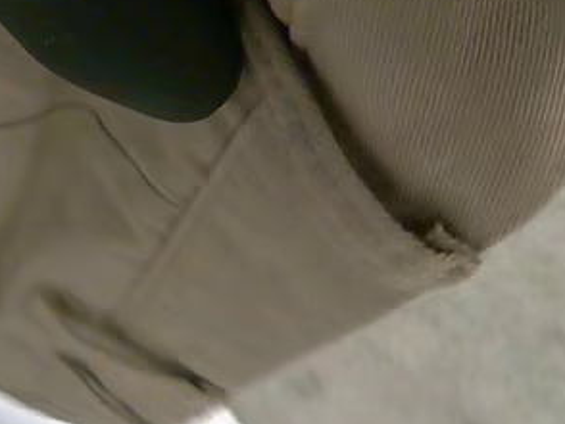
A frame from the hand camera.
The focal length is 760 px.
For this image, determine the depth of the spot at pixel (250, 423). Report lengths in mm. about 685mm
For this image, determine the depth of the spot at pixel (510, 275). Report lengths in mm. about 605mm
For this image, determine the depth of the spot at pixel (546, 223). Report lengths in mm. about 594mm
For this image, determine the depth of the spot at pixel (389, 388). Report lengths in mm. about 642mm
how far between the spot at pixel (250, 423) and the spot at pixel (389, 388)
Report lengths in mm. about 130mm
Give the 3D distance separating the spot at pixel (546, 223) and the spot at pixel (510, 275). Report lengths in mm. about 51mm
